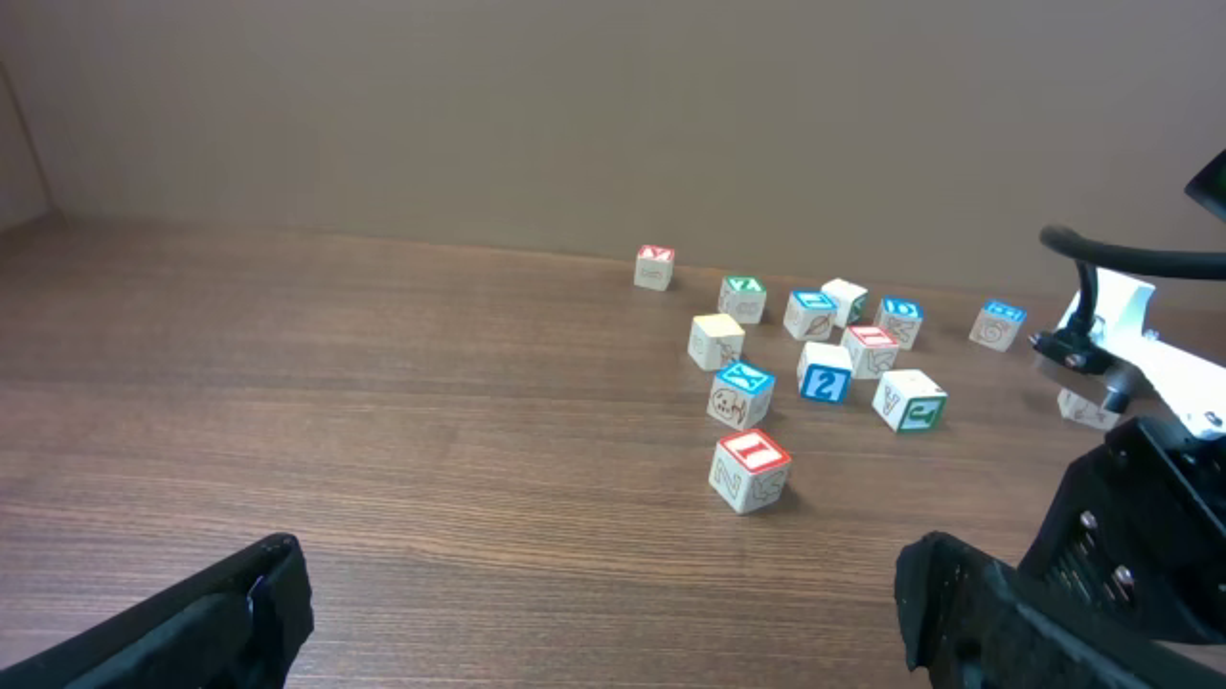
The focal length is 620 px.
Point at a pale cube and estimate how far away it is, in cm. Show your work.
Pixel: (751, 466)
Edge pixels: (719, 440), (778, 498)
Size in pixels = √((778 − 719)² + (498 − 440)²) = 83 px
Real size ≈ 4.6 cm
Distance = focal length × real size ÷ size in pixels = 620 × 4.6 ÷ 83 = 34.4 cm
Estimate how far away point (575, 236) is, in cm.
61.4
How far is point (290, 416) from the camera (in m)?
0.371
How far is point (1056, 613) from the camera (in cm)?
6.8
